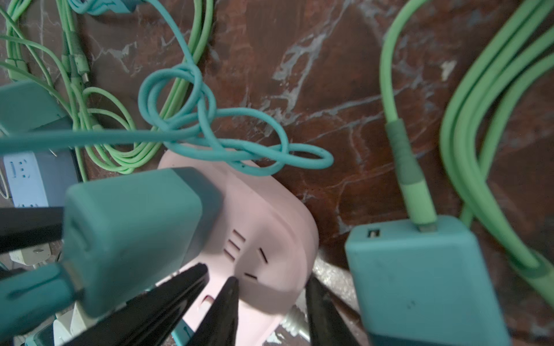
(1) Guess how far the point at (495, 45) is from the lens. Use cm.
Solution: Its depth is about 6.6 cm.
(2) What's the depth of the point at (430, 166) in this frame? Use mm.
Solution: 82 mm.
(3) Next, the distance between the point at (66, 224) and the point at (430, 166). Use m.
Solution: Roughly 0.134 m.
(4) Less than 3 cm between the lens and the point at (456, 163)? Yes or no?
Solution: No
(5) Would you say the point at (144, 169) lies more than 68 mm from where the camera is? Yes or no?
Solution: Yes
